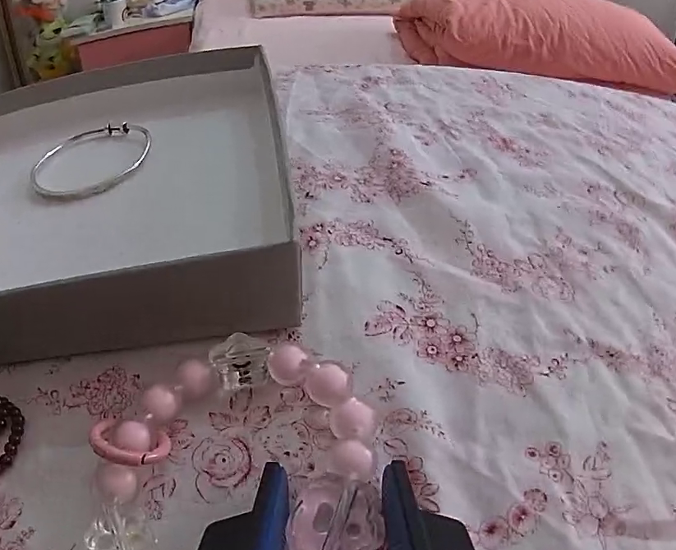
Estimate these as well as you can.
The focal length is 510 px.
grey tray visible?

yep

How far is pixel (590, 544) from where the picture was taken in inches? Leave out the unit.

4.2

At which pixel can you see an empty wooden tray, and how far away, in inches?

not visible

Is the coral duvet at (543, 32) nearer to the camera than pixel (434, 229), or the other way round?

pixel (434, 229)

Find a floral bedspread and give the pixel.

(625, 328)

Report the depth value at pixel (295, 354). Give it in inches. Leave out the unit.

5.8

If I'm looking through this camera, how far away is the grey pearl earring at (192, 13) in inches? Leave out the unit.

can't see any grey pearl earring

